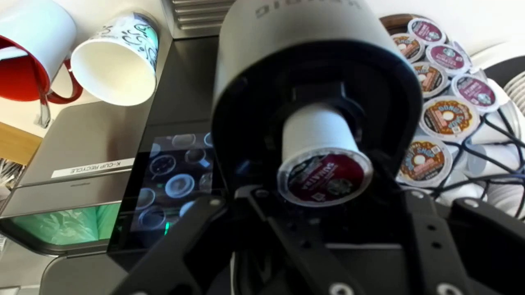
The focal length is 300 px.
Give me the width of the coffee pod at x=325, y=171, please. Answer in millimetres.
41 millimetres
